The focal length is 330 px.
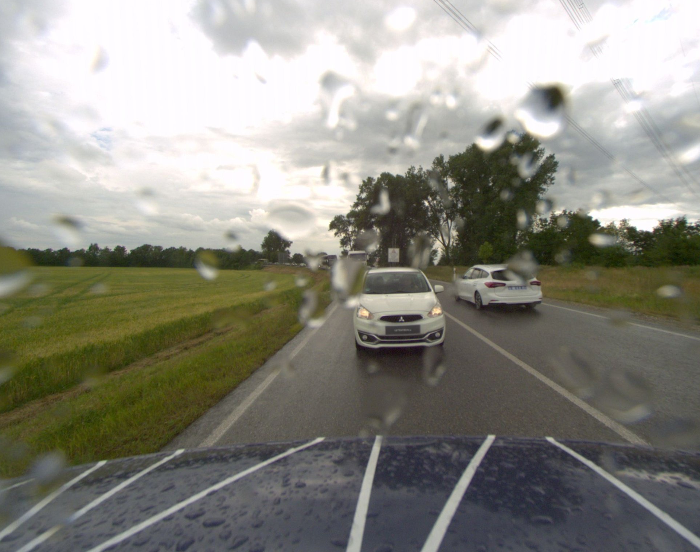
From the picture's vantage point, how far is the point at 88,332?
11480 mm

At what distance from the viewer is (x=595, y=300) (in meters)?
11.9

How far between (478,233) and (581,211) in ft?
67.9

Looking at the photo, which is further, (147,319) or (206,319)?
(147,319)

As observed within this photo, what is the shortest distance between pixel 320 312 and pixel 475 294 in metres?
5.49

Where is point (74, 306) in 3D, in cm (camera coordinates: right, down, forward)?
(-1554, 171, 2057)

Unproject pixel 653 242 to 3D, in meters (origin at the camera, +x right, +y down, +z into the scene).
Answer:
(43.77, -4.76, 43.61)

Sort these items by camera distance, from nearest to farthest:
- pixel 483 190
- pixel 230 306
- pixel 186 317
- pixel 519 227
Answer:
pixel 186 317, pixel 230 306, pixel 519 227, pixel 483 190

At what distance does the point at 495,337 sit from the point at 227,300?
58.8 feet

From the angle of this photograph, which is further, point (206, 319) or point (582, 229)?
point (582, 229)

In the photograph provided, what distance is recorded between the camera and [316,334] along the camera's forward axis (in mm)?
8395

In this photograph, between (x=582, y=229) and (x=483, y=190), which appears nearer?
(x=582, y=229)

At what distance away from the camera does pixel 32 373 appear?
21.7 feet

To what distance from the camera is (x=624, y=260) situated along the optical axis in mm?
40545

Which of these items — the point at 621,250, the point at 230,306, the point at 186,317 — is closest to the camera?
the point at 186,317

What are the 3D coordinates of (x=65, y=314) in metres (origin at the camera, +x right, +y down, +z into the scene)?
(-12.59, 1.69, 16.19)

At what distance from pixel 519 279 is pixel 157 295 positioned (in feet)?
84.3

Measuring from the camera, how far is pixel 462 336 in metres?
7.23

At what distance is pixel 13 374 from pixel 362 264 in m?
40.2

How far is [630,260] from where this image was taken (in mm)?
40221

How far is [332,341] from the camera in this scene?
7571mm

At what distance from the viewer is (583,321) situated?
318 inches

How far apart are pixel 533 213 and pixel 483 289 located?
66.8 meters
